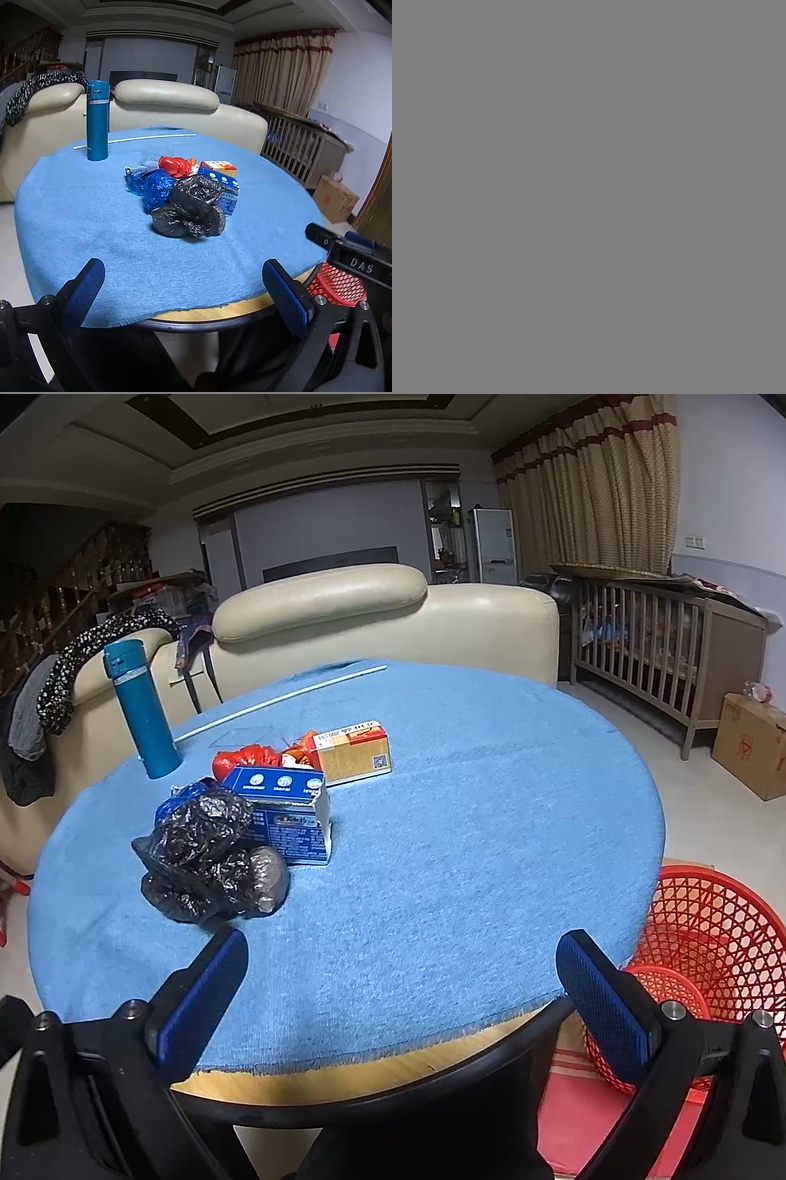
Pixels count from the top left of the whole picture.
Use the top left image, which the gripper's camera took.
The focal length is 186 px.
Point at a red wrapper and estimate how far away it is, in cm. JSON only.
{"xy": [173, 164], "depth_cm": 36.7}
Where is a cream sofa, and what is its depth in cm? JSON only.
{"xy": [164, 99], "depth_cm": 74.7}
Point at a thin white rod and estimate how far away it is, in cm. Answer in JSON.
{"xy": [149, 137], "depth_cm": 69.6}
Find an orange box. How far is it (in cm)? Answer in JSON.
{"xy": [219, 166], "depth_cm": 41.4}
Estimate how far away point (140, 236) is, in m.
0.257
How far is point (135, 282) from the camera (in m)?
0.194
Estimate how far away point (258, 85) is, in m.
3.056
